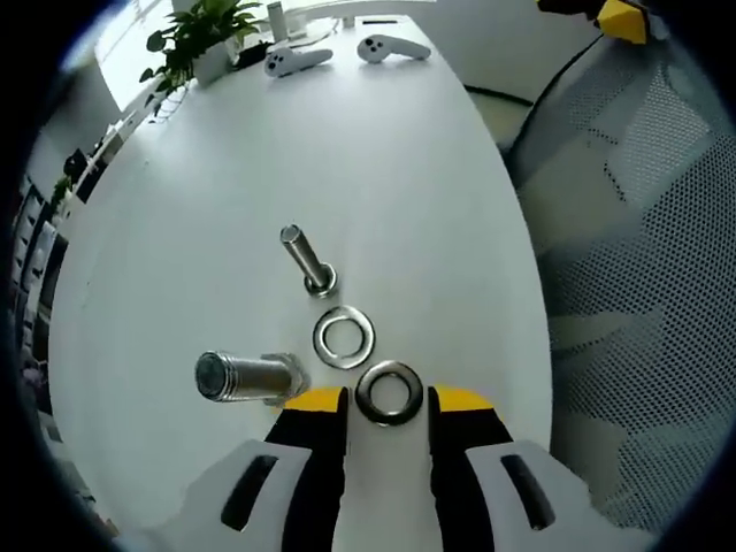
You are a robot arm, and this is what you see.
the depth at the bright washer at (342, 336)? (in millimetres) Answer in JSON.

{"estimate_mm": 140}

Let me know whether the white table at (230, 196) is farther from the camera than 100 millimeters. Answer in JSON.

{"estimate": true}

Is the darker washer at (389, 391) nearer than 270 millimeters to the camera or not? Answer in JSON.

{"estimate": true}

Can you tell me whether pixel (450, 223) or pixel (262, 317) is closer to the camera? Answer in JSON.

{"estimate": "pixel (262, 317)"}

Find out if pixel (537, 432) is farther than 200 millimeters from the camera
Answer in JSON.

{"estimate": false}

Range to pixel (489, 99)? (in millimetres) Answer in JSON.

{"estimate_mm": 1590}

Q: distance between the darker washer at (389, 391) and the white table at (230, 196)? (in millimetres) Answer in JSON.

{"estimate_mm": 214}

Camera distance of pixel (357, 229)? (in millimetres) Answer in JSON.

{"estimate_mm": 167}

